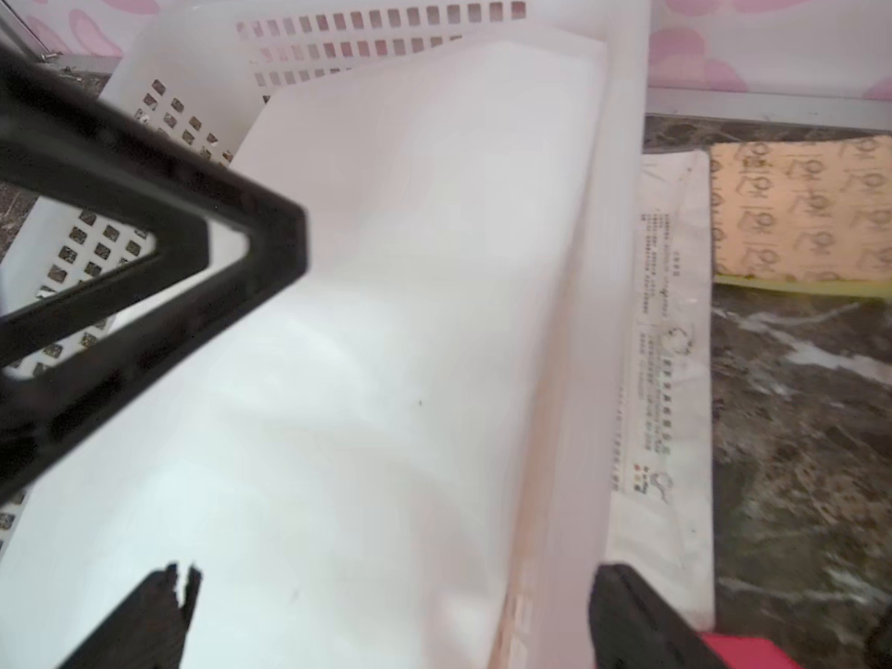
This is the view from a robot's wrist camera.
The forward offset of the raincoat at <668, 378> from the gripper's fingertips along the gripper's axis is 135 millimeters.
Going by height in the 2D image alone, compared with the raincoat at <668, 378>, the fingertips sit lower.
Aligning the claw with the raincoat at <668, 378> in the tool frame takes 129 millimeters right and 47 millimeters down.
